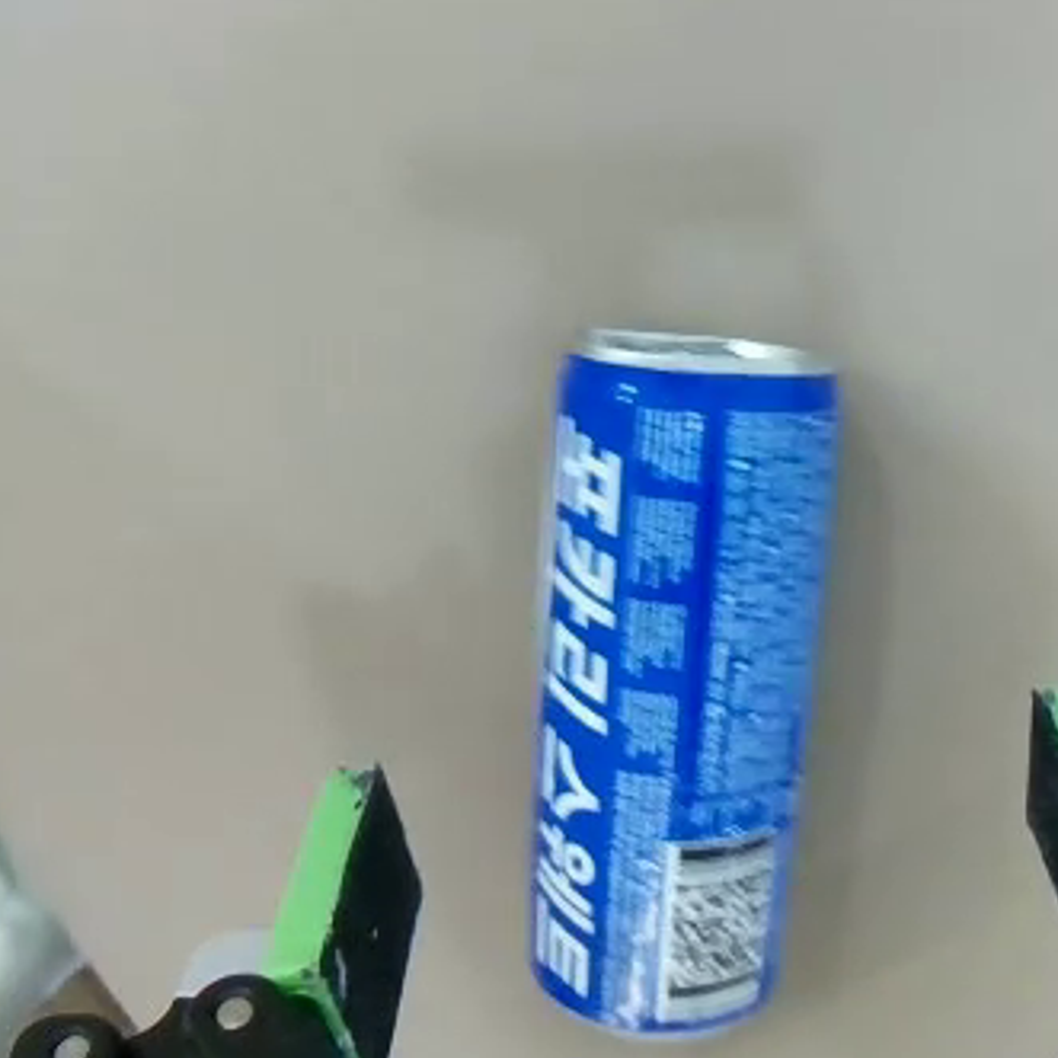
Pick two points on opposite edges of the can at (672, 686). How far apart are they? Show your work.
Actual size ~ 4.8 cm
Edge pixels: (541, 676), (808, 697)
Size in pixels = sqrt((808 - 541)**2 + (697 - 676)**2) = 268 px
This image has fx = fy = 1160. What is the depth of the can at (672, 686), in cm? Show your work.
Distance = focal length * actual size / size in pixels = 1160 * 4.8 / 268 = 20.8 cm
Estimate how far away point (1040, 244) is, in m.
0.227
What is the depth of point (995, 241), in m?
0.228
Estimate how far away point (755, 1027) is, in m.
0.260
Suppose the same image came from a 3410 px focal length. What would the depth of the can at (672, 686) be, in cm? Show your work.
Distance = focal length * actual size / size in pixels = 3410 * 4.8 / 268 = 61.1 cm
